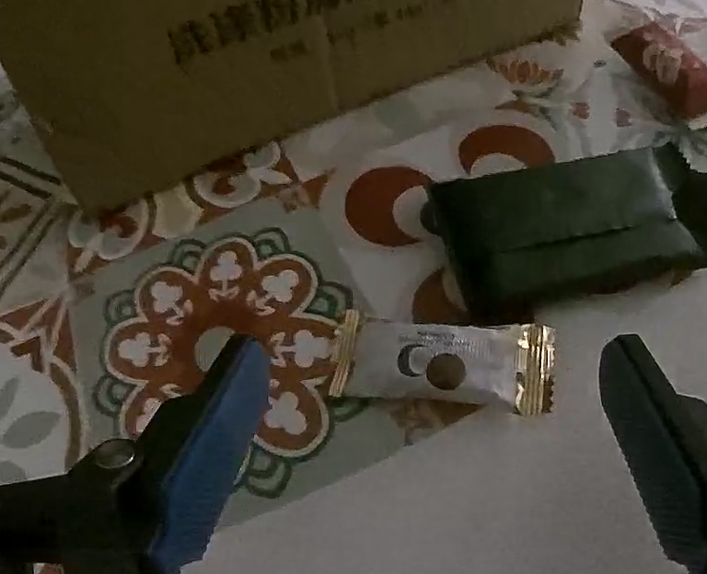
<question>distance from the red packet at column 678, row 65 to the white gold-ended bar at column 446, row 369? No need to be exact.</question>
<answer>about 15 centimeters</answer>
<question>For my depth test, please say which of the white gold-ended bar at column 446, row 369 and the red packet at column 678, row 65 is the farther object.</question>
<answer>the red packet</answer>
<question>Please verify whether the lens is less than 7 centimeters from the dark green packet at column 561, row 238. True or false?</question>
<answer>false</answer>
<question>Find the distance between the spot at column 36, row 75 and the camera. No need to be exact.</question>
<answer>about 14 centimeters</answer>
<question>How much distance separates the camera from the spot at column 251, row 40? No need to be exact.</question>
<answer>about 17 centimeters</answer>
